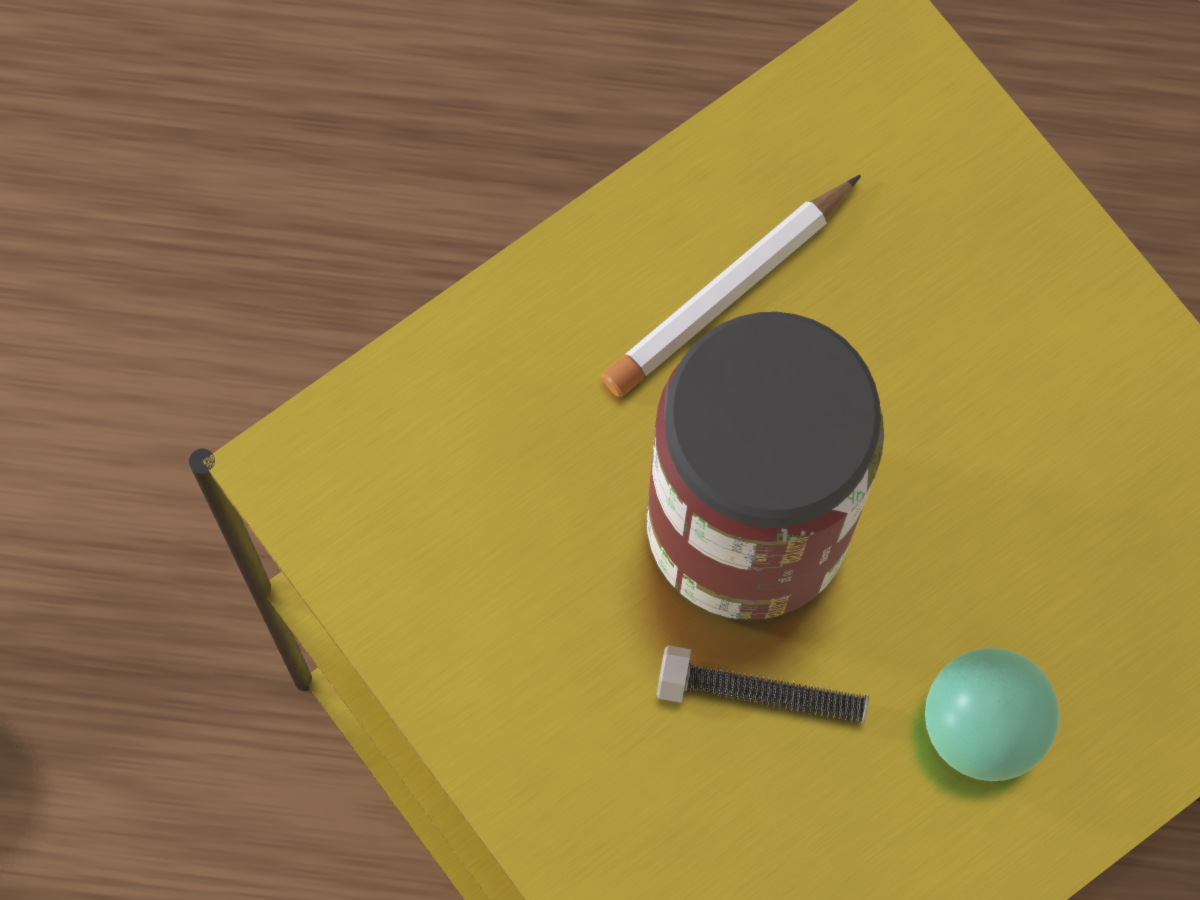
what depth is the pencil located at column 723, row 290 at
A rough figure will do. Use a full sentence.
The distance between the lens and the pencil located at column 723, row 290 is 1020mm.
what depth is the bolt located at column 752, row 688 at
A rough figure will do. Use a full sentence.
The distance between the lens and the bolt located at column 752, row 688 is 982mm.
what depth is the ball located at column 992, row 714 at
A rough figure will do. Use a full sentence.
The distance between the lens and the ball located at column 992, row 714 is 949mm.
what depth is the jar located at column 762, row 464 at
A rough figure will do. Use a full sentence.
The distance between the lens and the jar located at column 762, row 464 is 872mm.
what depth is the spot at pixel column 81, row 106 at
A rough figure will do. Use a full sentence.
The distance between the lens and the spot at pixel column 81, row 106 is 1470mm.
what depth is the spot at pixel column 460, row 835 at
A rough figure will do. Use a full sentence.
The distance between the lens and the spot at pixel column 460, row 835 is 1175mm.
Which lies at the greater depth: the spot at pixel column 145, row 389 or the spot at pixel column 806, row 469? Use a full sentence.
Of the spot at pixel column 145, row 389 and the spot at pixel column 806, row 469, the one farther from the camera is the spot at pixel column 145, row 389.
